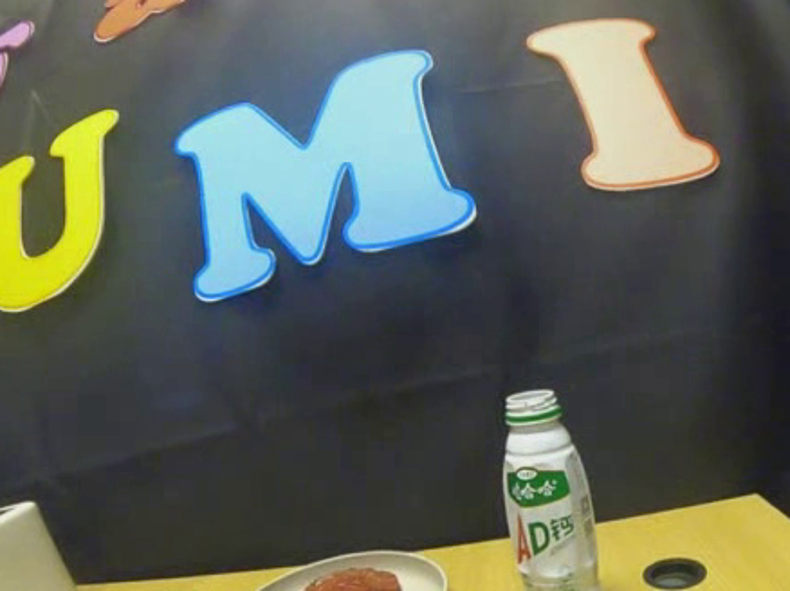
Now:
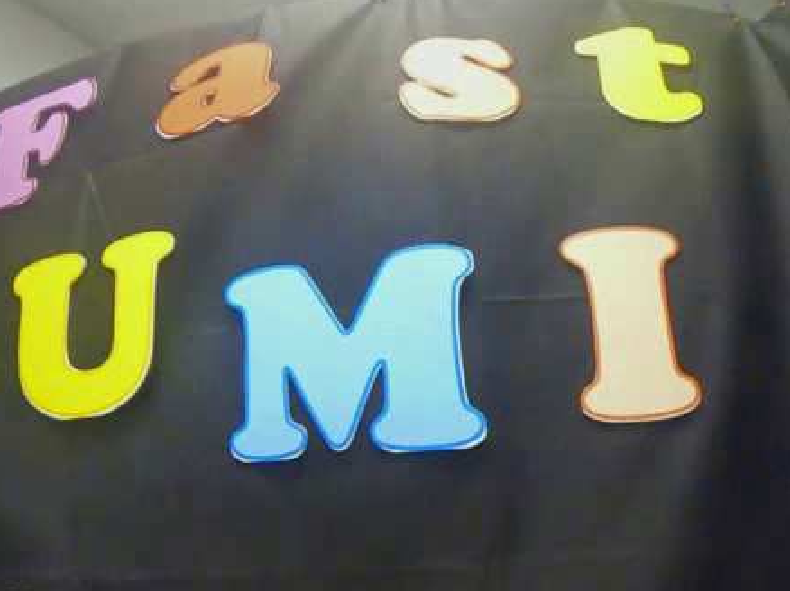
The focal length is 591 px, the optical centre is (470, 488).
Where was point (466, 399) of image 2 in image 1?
[447, 182]
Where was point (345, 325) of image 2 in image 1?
[302, 140]
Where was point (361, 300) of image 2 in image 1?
[316, 115]
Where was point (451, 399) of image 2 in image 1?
[430, 185]
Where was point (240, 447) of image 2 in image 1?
[205, 287]
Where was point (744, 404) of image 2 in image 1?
[769, 176]
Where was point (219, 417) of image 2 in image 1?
[180, 264]
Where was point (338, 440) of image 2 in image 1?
[308, 253]
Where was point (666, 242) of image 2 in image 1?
[640, 28]
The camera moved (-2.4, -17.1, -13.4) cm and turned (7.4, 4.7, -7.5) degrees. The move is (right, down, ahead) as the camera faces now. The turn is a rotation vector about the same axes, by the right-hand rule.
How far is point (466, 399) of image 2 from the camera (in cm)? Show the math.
In image 1: (447, 182)
Lens distortion: too large to triangulate
Depth ~ 74.5 cm
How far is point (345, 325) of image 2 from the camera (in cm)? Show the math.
In image 1: (302, 140)
Lens distortion: too large to triangulate
Depth ~ 74.0 cm
